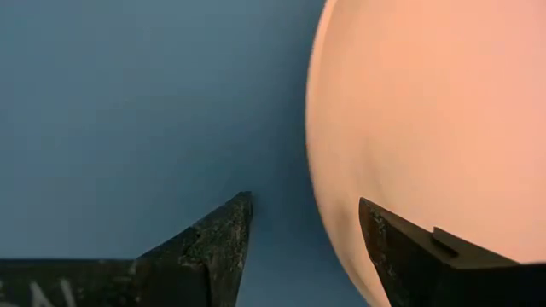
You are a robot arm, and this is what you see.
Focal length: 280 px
Prompt: What is the distance between the camera and the spot at <235, 208>?
Response: Depth: 8.9 cm.

Prompt: Can you tell how far the spot at <284, 128> is from the camera?
Response: 11.4 cm.

Prompt: How far off is the spot at <320, 99> from whoever took this picture?
Response: Somewhere near 10.8 cm.

Prompt: camera to the spot at <228, 225> distance pls
Response: Estimated at 7.8 cm.

Prompt: Find the distance between the spot at <25, 125> and the camera.
Response: The spot at <25, 125> sits about 9.3 cm away.

Prompt: What's the straight distance from the spot at <25, 125> over to the spot at <320, 99>?
Response: Approximately 10.5 cm.

Prompt: How far away does the spot at <43, 127> sit from the point where this was shot?
Response: Depth: 9.5 cm.

